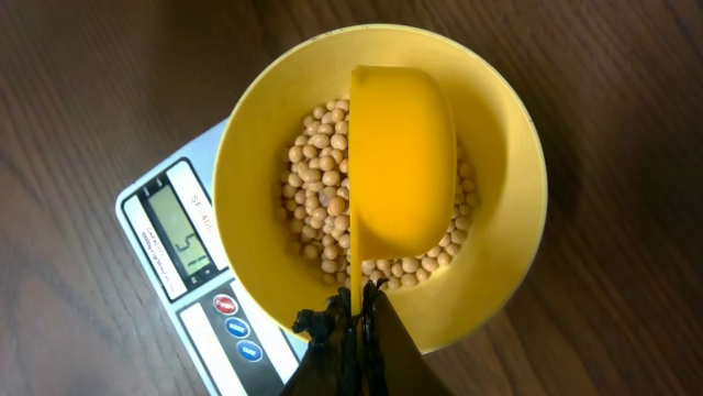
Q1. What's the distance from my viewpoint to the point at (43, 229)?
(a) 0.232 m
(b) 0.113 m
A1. a

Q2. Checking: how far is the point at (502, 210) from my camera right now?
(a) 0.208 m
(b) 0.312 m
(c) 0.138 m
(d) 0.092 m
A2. c

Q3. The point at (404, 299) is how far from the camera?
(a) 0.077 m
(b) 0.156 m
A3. b

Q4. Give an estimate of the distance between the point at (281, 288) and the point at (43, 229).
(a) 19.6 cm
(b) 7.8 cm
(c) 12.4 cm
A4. a

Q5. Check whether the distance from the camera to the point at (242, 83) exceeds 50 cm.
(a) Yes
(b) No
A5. b

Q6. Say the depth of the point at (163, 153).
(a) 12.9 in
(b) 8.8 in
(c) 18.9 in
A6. b

